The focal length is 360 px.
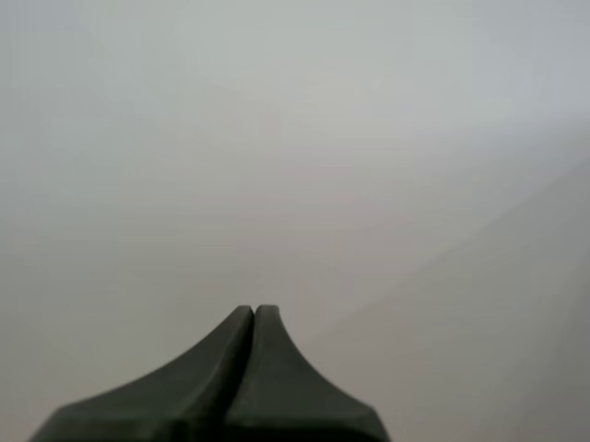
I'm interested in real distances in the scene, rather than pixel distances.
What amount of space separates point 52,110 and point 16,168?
0.096m

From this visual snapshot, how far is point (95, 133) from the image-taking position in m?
0.462

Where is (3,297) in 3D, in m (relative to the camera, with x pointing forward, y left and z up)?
(0.504, 0.418, -0.104)

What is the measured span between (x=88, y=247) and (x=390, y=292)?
0.417m

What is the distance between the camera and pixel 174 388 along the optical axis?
0.061m

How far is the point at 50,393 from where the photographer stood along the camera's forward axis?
0.532 m

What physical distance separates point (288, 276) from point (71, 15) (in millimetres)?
435

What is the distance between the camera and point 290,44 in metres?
0.432

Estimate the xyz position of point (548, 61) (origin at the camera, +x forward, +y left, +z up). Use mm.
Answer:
(426, -303, 197)

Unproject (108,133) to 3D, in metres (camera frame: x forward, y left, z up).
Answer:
(0.461, 0.246, 0.118)

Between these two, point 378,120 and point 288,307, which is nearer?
point 378,120

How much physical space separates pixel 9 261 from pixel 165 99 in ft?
1.051

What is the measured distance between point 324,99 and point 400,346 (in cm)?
34.5

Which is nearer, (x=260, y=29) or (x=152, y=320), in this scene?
(x=260, y=29)

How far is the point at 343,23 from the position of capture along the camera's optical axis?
0.424m

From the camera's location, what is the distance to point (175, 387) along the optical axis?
0.062 metres

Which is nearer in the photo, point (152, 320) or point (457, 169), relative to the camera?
point (457, 169)

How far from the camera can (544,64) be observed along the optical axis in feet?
1.400

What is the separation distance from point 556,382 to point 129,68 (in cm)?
71.0

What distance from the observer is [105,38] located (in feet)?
1.469

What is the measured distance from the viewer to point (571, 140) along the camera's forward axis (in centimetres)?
44.4
